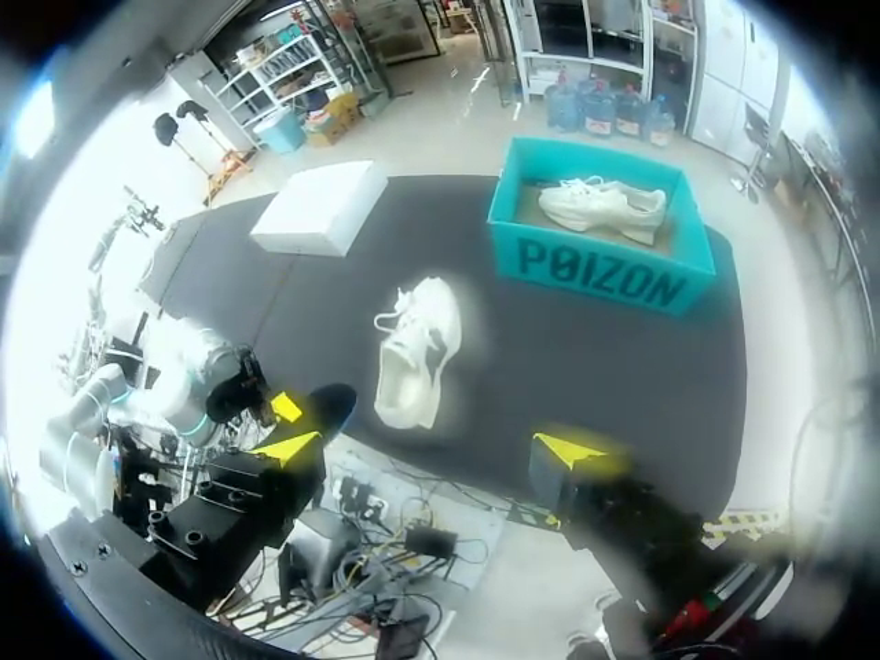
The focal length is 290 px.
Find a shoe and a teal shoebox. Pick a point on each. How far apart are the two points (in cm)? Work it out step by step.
Shoe: at (417, 349), depth ≈ 45.5 cm
Teal shoebox: at (664, 278), depth ≈ 35.5 cm
Offset in the image plane ≈ 42.1 cm
Depth offset = 45.5 − 35.5 = 10.0 cm
Total distance = √(offset in the image plane² + depth offset²) = √(42.1² + 10.0²) = 43.3 cm
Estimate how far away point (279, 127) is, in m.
2.601
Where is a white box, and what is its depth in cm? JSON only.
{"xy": [316, 216], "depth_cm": 67.7}
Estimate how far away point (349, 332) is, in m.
0.624
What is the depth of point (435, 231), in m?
0.661
